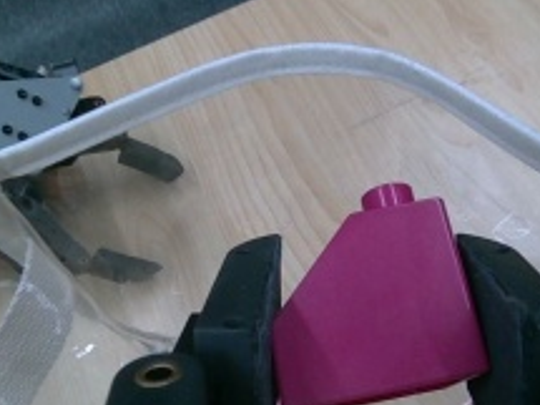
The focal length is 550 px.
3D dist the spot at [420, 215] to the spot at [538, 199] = 11.4 in
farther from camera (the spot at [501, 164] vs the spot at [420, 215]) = the spot at [501, 164]
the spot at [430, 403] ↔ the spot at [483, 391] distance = 9.4 in
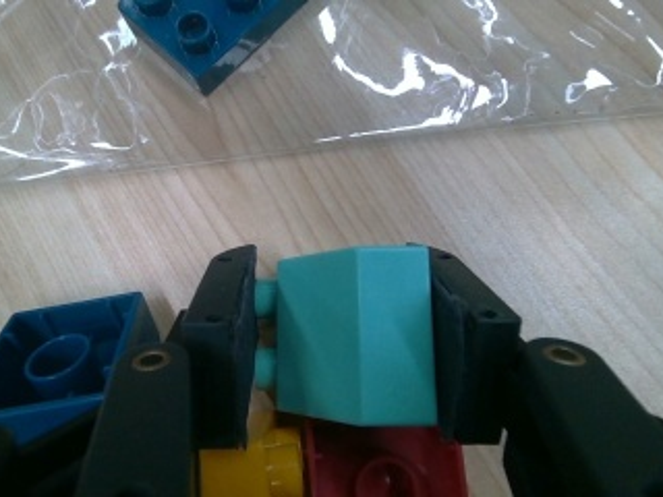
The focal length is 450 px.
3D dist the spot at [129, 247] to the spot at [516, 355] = 3.6 in
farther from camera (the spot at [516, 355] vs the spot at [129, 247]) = the spot at [129, 247]
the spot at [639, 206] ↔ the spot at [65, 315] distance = 5.6 in
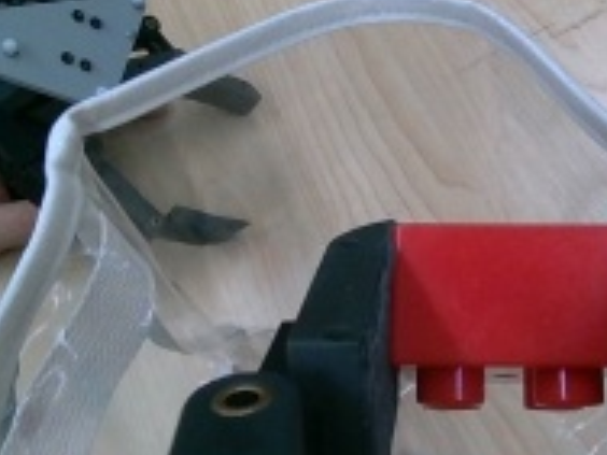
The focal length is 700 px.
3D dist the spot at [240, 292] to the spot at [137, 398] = 2.8 in
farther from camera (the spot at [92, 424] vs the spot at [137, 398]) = the spot at [137, 398]
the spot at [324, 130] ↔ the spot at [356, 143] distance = 0.8 in
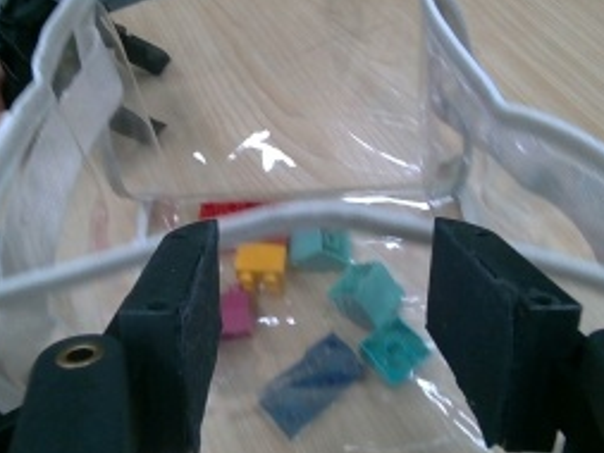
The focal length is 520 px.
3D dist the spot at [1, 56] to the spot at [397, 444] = 14.5 in
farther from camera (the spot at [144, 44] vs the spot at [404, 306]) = the spot at [144, 44]
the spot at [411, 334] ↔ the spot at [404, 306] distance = 1.1 in
